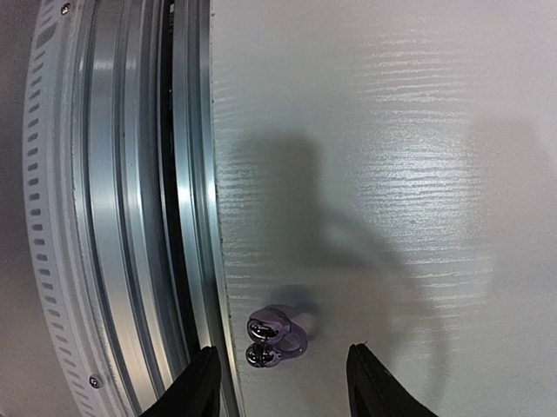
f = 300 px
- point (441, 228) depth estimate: 10.9 cm.
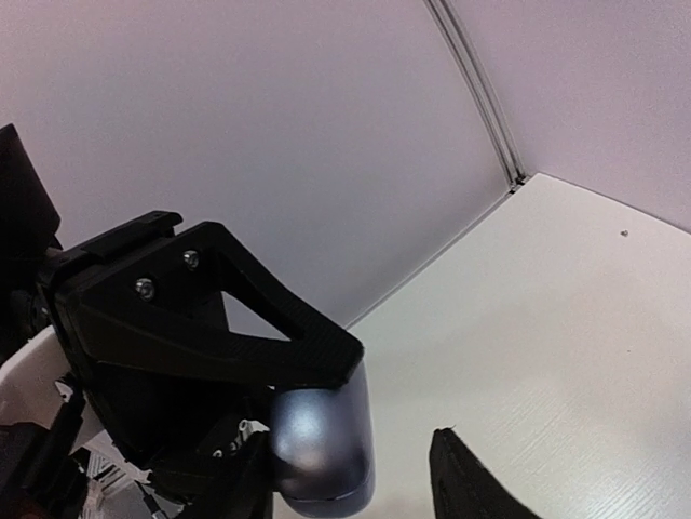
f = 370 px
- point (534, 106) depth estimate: 50.8 cm.
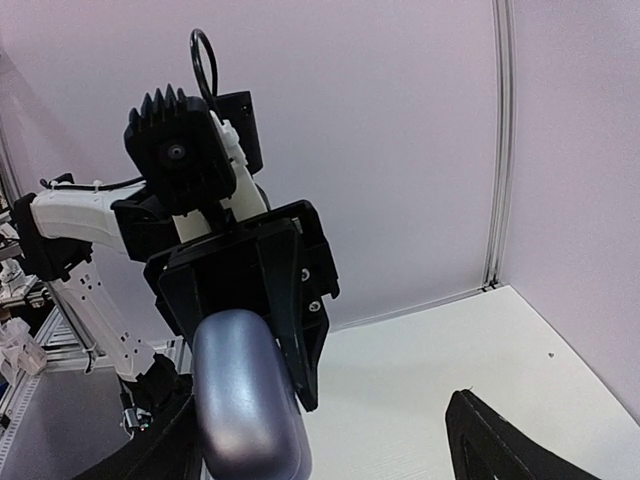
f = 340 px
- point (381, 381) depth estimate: 57.6 cm.
